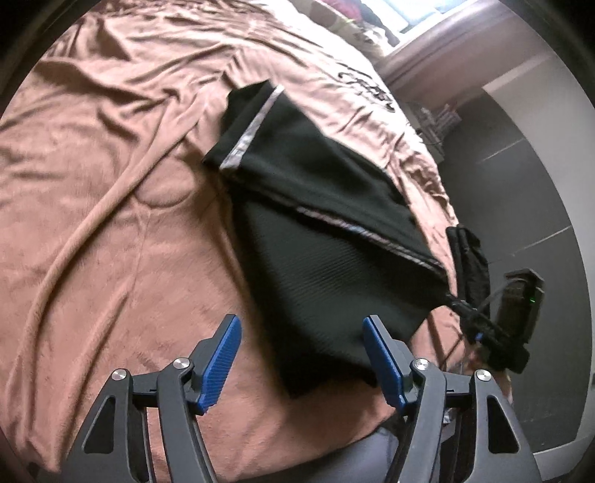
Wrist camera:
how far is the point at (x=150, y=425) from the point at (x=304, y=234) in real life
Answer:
Straight line: 185 millimetres.
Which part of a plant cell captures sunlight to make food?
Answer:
The chloroplast
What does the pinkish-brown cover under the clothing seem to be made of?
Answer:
It seems to be made of a soft, plush fabric, like fleece or velvet.
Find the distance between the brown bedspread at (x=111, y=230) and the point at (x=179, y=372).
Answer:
127 millimetres or so.
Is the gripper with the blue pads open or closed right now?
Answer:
The gripper nearest the camera is open, with a wide gap between its blue pads.
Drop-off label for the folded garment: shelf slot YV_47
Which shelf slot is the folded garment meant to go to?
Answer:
It is meant to go to shelf slot YV_47.
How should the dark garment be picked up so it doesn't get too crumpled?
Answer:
Pinch it gently by an edge and lift slowly so the fabric hangs freely without dragging.
